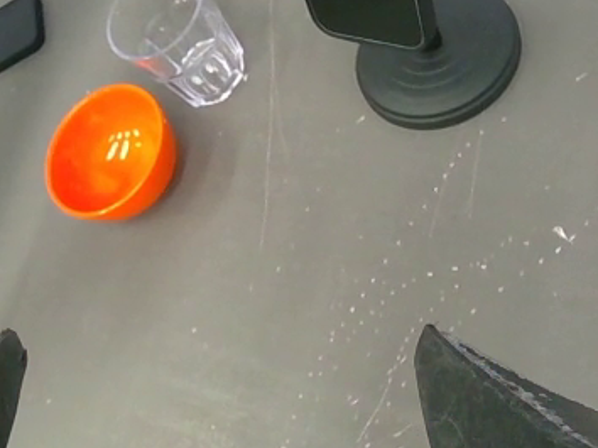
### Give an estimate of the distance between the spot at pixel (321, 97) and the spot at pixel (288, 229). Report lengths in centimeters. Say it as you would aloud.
Eleven centimetres.

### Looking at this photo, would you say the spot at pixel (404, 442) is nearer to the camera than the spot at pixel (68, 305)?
Yes.

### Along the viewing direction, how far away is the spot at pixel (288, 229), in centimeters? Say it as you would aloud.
Forty-nine centimetres.

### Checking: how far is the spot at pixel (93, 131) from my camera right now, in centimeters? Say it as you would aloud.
Fifty-four centimetres.

